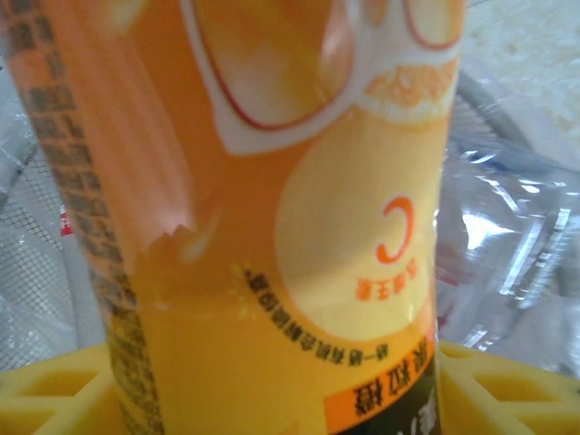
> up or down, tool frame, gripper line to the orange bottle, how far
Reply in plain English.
You need 5.9 centimetres up.
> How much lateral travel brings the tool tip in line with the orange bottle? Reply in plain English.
0.6 centimetres left, more or less.
